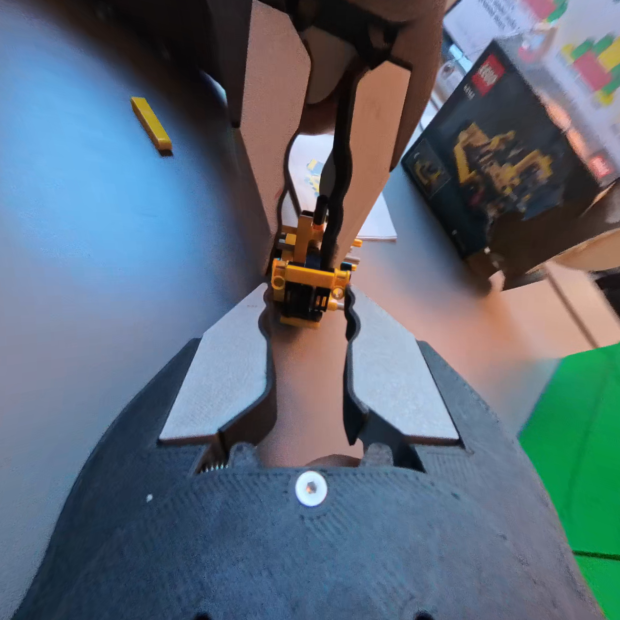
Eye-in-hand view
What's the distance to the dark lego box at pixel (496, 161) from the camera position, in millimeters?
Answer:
Approximately 235 mm
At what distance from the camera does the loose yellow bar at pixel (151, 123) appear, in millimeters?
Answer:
Approximately 168 mm
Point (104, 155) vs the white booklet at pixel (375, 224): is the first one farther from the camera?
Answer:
No
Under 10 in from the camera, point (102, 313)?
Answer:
Yes
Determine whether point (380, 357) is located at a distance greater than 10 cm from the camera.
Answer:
No
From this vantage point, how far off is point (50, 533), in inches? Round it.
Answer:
Approximately 4 in
